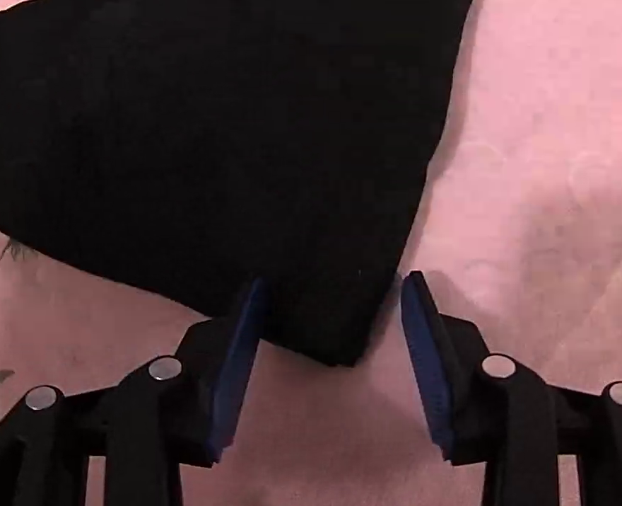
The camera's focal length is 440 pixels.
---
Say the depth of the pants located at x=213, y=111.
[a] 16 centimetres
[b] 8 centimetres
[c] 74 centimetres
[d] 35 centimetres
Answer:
[a] 16 centimetres
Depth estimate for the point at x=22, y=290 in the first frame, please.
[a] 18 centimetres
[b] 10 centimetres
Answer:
[a] 18 centimetres
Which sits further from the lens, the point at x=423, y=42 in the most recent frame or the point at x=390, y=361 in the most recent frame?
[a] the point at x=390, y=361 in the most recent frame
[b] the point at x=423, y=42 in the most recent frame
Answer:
[b] the point at x=423, y=42 in the most recent frame
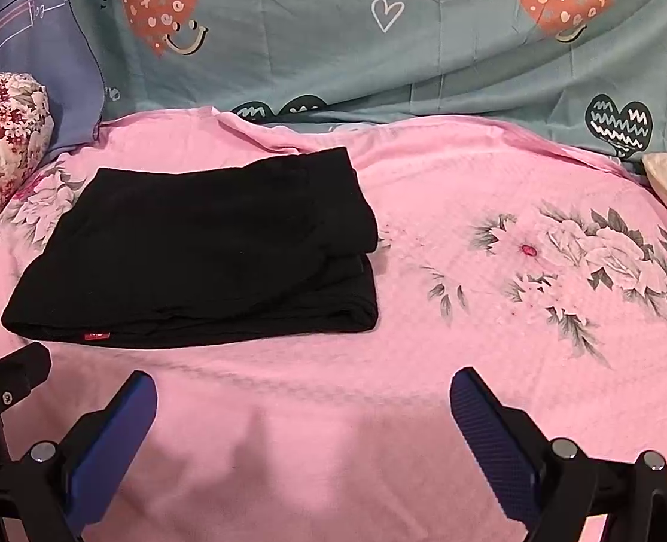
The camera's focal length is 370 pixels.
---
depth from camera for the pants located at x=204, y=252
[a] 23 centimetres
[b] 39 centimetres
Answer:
[a] 23 centimetres
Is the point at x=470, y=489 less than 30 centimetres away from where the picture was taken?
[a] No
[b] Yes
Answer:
[b] Yes
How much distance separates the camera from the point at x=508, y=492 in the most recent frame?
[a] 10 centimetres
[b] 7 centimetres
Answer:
[b] 7 centimetres
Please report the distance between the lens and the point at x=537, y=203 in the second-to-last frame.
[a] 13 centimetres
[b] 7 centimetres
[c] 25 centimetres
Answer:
[a] 13 centimetres
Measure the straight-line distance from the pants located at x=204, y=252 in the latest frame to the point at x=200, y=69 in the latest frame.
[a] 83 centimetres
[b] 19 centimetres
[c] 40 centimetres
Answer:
[c] 40 centimetres
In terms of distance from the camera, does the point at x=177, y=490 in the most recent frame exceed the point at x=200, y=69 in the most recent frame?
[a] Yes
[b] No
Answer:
[b] No
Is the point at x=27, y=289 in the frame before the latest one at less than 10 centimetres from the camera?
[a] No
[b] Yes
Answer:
[a] No
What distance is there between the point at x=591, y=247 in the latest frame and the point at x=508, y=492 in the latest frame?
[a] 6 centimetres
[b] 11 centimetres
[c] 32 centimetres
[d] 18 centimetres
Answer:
[c] 32 centimetres
